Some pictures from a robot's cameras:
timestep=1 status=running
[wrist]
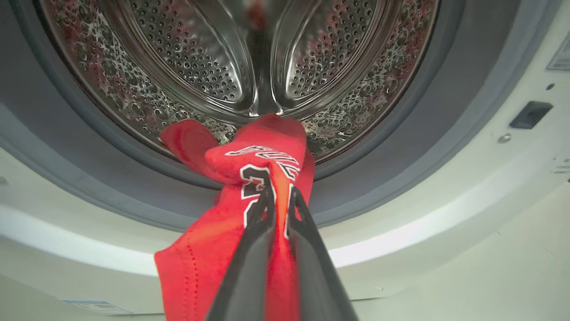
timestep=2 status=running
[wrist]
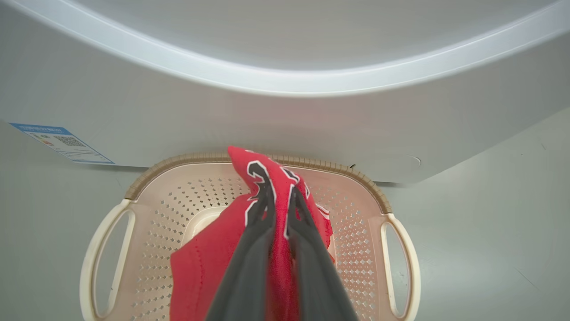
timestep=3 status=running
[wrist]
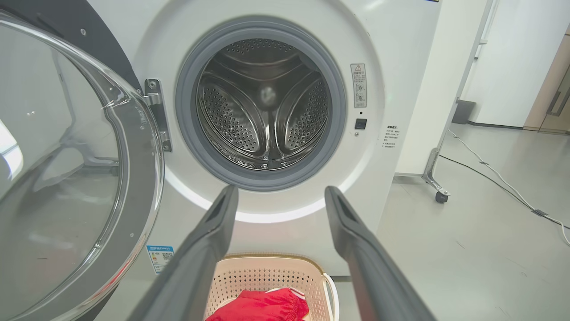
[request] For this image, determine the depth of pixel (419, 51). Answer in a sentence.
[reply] That's 13.7 inches.
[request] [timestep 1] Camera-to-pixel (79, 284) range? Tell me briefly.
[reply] Somewhere near 8.4 inches.
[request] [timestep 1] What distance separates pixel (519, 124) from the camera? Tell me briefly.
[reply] Approximately 4.8 inches.
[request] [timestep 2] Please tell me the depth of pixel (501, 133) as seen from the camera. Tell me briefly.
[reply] Somewhere near 8.7 inches.
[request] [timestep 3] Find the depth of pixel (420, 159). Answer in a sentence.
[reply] Its depth is about 44.6 inches.
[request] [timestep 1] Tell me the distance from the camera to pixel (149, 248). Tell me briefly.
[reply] Around 7.9 inches.
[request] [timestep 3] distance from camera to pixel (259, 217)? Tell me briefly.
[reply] Estimated at 19.4 inches.
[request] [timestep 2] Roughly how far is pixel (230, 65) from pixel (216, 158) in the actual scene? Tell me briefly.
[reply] Just about 4.5 inches.
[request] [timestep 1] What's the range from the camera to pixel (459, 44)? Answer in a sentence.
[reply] That's 4.7 inches.
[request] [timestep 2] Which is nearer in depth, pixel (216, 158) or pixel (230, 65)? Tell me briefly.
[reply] Closer: pixel (230, 65)
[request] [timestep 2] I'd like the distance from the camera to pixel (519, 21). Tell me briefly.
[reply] Roughly 4.5 inches from the viewpoint.
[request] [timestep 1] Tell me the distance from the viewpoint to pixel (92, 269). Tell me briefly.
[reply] Close to 7.4 inches.
